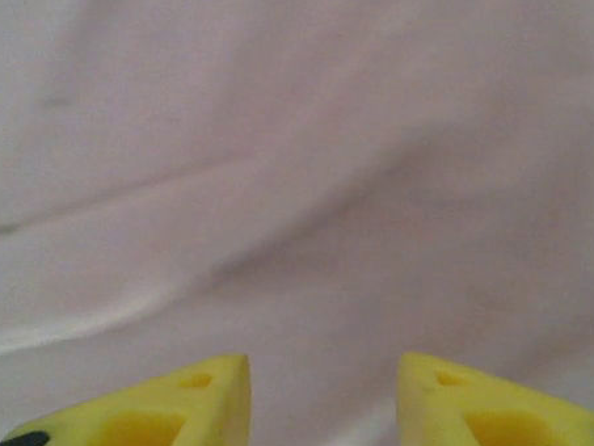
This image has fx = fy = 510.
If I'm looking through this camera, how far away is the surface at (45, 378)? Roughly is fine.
It's 185 mm away.
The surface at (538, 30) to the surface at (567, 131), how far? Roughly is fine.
My estimate is 28 mm.
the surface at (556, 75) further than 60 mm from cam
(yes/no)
yes
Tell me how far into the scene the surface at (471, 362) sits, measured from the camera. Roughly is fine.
I'd say 145 mm.
